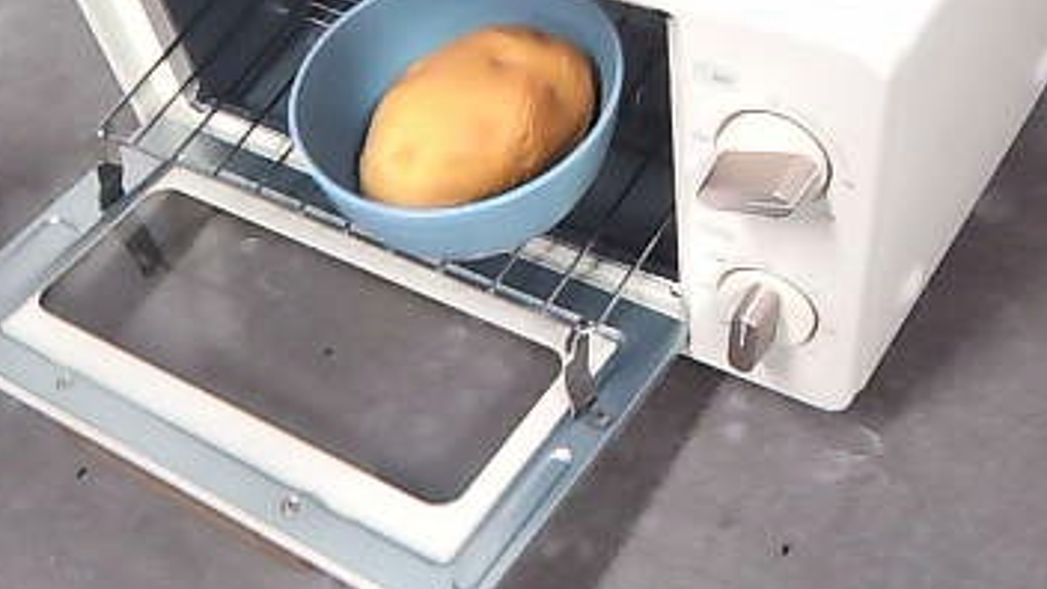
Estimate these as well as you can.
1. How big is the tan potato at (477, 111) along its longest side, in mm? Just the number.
92
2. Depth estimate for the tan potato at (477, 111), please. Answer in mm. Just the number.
463
